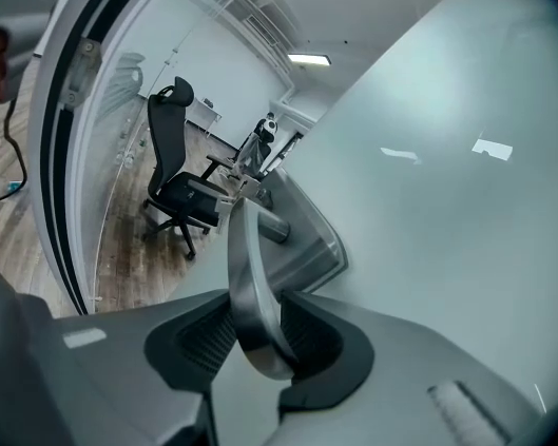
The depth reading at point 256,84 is 307cm.
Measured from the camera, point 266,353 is 7cm away.
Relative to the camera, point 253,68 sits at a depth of 277cm.
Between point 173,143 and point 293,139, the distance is 367cm.
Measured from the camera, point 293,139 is 385cm away.
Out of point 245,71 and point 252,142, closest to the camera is point 252,142.
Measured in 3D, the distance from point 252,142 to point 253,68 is 242cm.
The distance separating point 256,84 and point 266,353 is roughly 459cm.
